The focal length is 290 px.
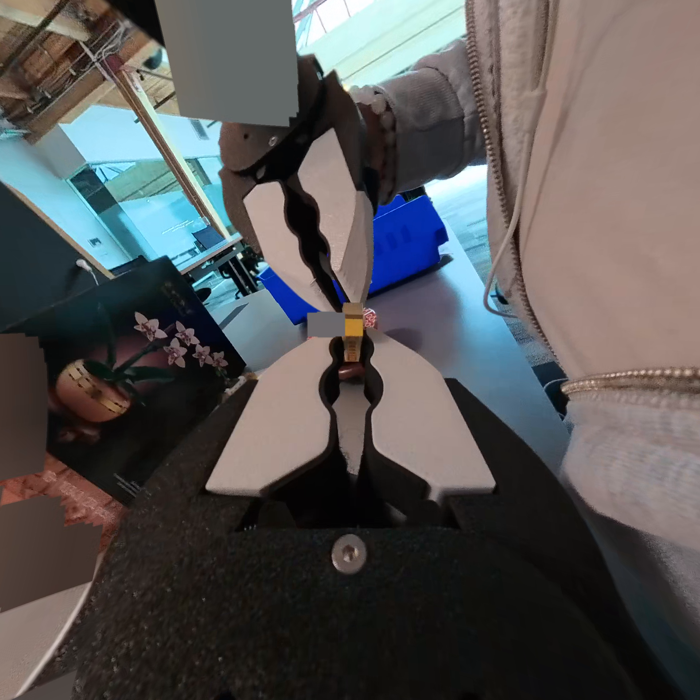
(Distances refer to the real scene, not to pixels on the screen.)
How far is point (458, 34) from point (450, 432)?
676.9 cm

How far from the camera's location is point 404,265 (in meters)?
0.471

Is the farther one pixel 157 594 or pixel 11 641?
pixel 11 641

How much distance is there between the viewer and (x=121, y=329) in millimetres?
308

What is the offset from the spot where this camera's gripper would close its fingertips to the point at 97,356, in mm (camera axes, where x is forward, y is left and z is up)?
(139, 243, -15)

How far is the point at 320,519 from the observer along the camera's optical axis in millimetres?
200

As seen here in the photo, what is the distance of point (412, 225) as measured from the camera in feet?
1.423

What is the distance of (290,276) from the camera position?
14.9 cm

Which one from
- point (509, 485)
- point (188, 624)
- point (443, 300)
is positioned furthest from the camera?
point (443, 300)

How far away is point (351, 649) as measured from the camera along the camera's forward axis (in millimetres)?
40

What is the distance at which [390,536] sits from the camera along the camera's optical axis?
0.170 ft

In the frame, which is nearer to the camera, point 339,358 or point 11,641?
point 339,358

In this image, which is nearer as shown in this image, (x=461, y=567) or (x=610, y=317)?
(x=461, y=567)

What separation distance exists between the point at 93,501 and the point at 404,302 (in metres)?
0.404

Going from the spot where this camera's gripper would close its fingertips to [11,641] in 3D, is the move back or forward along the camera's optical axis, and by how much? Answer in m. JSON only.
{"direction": "forward", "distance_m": 0.076}

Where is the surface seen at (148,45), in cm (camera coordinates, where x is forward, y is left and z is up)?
(333.5, 228.3, 346.3)

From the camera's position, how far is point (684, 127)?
0.218 ft

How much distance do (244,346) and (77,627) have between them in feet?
1.337

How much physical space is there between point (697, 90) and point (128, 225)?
605.1 cm

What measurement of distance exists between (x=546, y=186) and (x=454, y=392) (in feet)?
0.308

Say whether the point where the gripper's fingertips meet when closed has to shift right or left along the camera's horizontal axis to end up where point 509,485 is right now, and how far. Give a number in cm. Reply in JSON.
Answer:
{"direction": "right", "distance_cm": 3.4}

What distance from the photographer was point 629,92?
7.8cm

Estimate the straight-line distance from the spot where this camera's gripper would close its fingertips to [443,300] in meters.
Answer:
0.277

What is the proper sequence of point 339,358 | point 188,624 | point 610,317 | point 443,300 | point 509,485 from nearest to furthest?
point 188,624, point 509,485, point 610,317, point 339,358, point 443,300

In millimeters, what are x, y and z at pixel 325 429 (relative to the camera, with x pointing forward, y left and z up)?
(78, 7, -21)

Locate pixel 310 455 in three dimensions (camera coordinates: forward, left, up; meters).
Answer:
(0.071, 0.010, -0.025)

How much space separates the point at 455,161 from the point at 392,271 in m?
0.220
